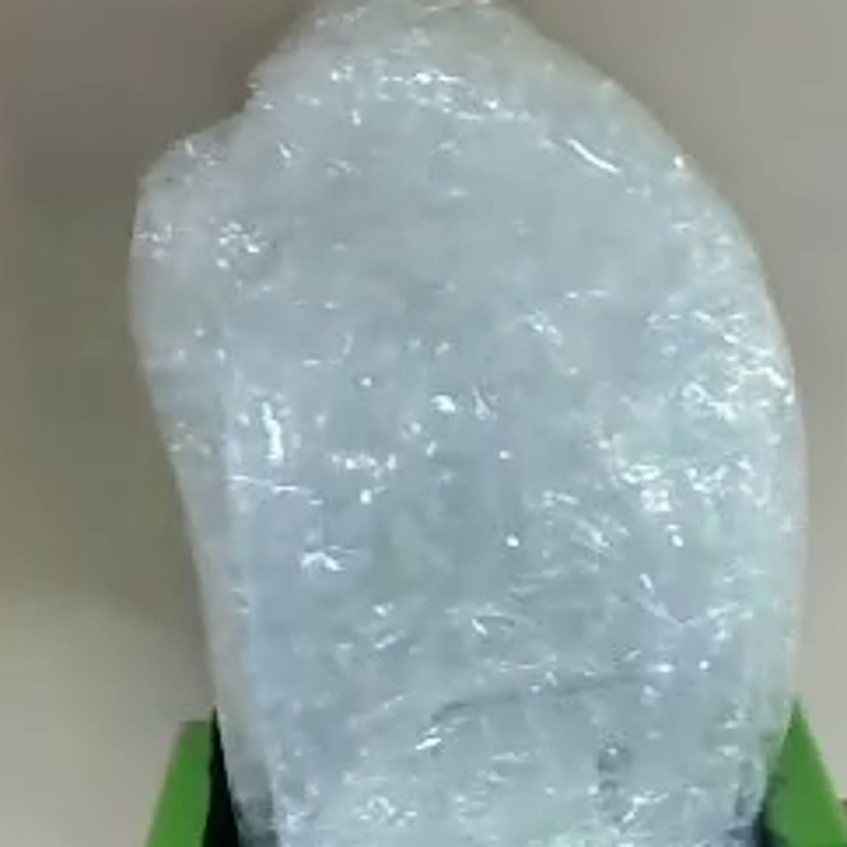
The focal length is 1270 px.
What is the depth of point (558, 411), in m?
0.108
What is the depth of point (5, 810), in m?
0.200
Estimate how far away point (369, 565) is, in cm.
11.1
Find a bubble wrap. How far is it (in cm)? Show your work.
Pixel: (467, 362)
Opposite edges: (209, 633), (799, 511)
Span in the image = √((799 − 209)² + (633 − 511)²) = 602 px
Actual span ≈ 5.6 cm
Distance from the camera = focal length × actual span / span in the image = 1270 × 5.6 / 602 = 11.8 cm
